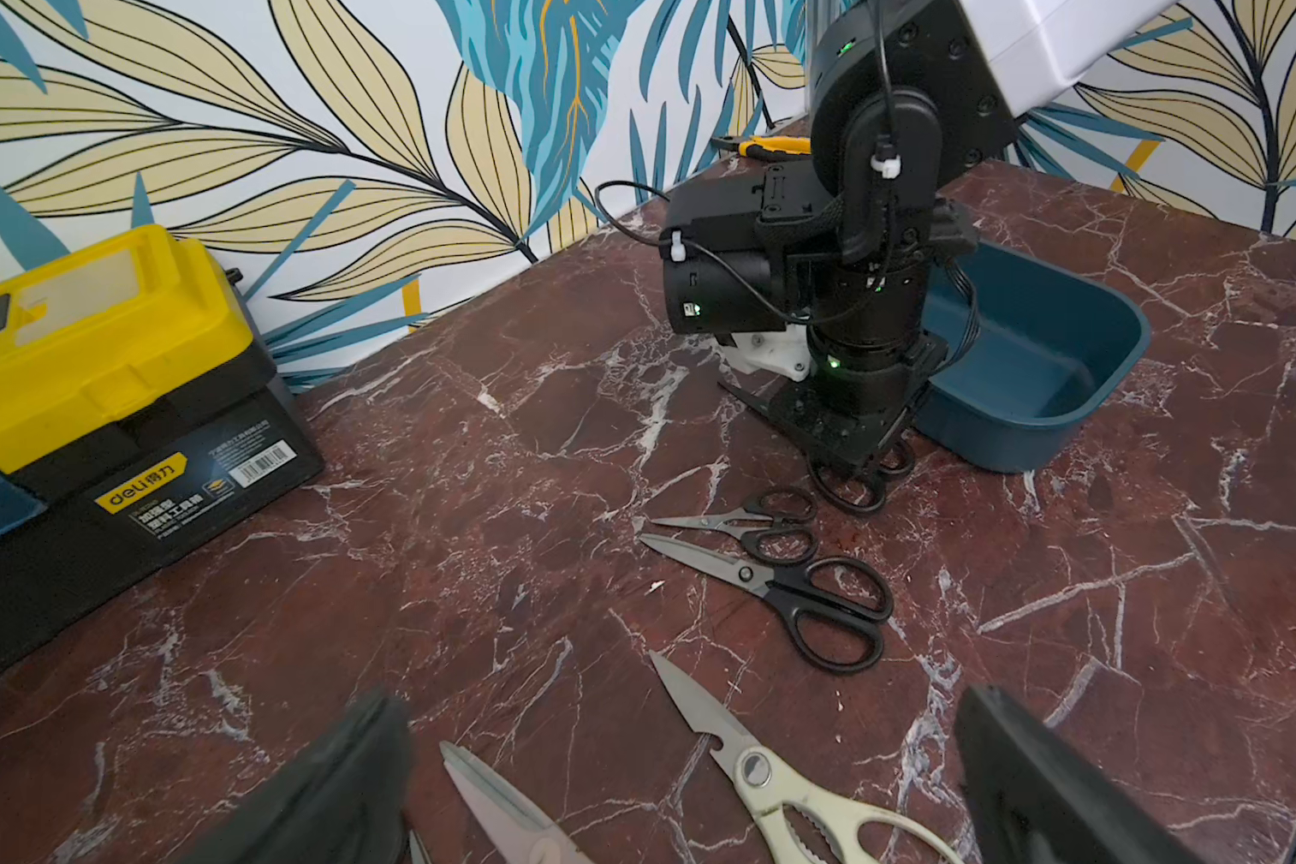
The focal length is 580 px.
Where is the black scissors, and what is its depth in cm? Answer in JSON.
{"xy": [781, 507], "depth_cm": 41.2}
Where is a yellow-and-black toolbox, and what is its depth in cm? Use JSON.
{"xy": [79, 421], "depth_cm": 35.8}
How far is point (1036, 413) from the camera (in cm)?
43.6
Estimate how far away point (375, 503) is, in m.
0.466
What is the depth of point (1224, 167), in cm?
60.1
